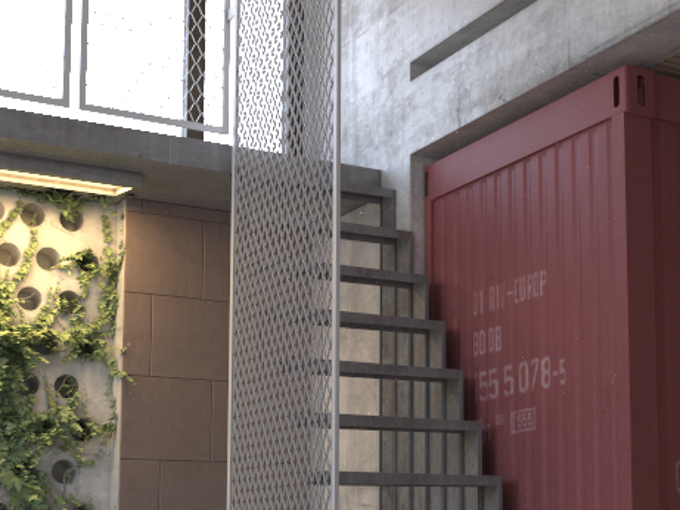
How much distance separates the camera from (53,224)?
26.5 ft

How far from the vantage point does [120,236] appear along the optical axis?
817cm

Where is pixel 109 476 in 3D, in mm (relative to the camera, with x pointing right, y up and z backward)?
(-1377, -1341, -7911)

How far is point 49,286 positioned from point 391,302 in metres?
2.03

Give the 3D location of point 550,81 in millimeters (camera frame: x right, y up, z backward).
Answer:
(1046, 856, -6450)

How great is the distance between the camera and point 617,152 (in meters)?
6.00

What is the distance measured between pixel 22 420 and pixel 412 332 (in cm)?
234

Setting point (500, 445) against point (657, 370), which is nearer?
point (657, 370)

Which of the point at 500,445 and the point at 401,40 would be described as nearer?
the point at 500,445

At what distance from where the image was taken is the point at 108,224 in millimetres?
8216

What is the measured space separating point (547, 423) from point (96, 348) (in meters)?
3.04

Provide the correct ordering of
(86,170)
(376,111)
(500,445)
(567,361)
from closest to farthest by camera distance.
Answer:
1. (567,361)
2. (500,445)
3. (86,170)
4. (376,111)

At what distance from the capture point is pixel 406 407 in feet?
24.3

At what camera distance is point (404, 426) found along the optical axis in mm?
6455

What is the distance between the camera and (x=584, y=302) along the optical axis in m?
6.13

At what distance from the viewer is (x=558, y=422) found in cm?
621

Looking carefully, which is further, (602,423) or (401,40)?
(401,40)

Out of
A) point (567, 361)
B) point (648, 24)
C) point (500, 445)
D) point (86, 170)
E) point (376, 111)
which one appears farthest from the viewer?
point (376, 111)

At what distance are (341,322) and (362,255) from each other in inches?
45.4

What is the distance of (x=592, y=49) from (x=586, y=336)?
1.35 metres

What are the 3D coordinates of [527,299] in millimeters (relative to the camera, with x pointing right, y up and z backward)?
(958, -227, -6595)

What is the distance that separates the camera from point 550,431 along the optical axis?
6.26 meters

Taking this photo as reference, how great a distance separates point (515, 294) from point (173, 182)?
87.9 inches
